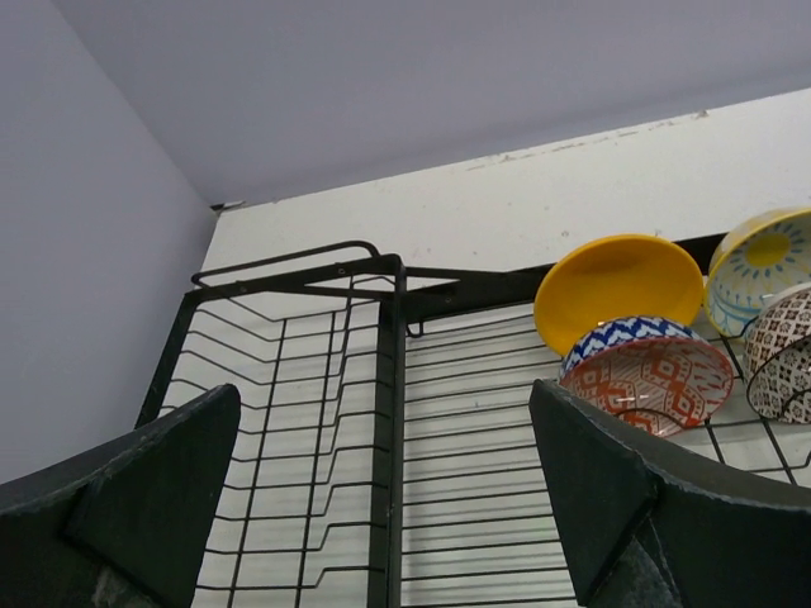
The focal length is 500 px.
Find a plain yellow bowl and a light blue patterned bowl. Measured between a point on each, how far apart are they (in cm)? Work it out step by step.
Plain yellow bowl: pixel (626, 275), depth ≈ 37.6 cm
Light blue patterned bowl: pixel (617, 332), depth ≈ 31.8 cm
Difference in the image plane ≈ 5.1 cm
Depth difference = 37.6 - 31.8 = 5.8 cm
Straight-line distance = √(difference in the image plane² + depth difference²) = √(5.1² + 5.8²) = 7.7 cm
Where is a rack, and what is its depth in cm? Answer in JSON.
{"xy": [384, 481], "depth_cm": 35.9}
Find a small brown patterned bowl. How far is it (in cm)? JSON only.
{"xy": [778, 336], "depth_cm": 30.3}
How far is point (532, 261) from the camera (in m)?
0.52
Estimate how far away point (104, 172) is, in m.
0.57
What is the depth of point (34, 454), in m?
0.45
